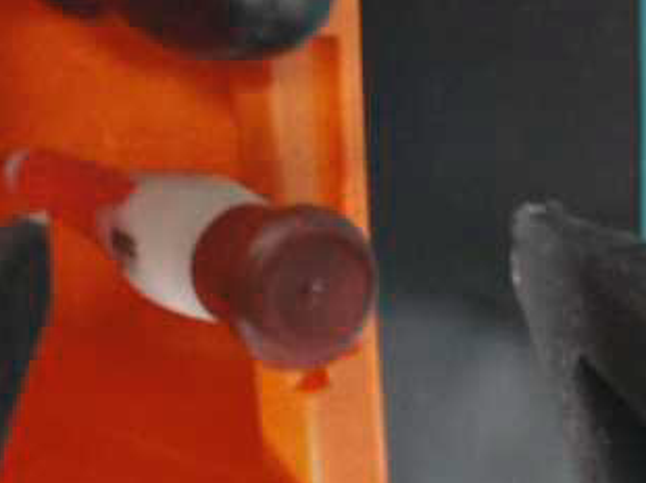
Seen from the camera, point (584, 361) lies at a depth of 0.14 m.
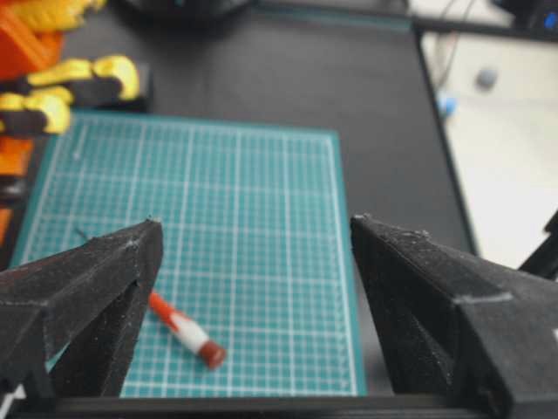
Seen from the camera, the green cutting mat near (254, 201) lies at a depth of 0.55 m.
